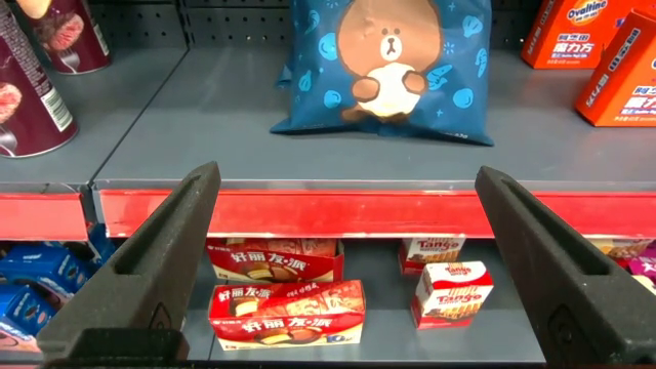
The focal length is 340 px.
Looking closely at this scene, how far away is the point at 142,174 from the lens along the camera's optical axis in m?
0.288

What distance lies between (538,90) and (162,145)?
0.414 metres

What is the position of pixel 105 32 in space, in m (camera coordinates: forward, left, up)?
(0.478, 0.316, 0.214)

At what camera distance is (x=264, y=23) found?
0.476 metres

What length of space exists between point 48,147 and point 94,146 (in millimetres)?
38

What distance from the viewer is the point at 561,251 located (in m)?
0.083

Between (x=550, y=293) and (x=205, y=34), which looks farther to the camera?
(x=205, y=34)

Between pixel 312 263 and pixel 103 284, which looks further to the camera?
pixel 312 263

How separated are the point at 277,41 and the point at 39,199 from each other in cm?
35.1

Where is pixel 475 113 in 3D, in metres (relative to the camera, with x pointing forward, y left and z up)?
(0.284, -0.125, 0.058)

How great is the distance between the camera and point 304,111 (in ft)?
0.989

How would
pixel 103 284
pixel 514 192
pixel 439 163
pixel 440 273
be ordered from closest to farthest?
pixel 103 284, pixel 514 192, pixel 439 163, pixel 440 273

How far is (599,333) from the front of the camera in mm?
67

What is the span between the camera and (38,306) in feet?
1.741

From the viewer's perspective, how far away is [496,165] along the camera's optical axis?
0.948 feet

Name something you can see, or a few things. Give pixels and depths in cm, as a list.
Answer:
- bear bag (385, 62): 27.1 cm

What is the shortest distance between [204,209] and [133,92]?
0.359 metres

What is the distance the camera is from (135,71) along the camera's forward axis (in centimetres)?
43.1
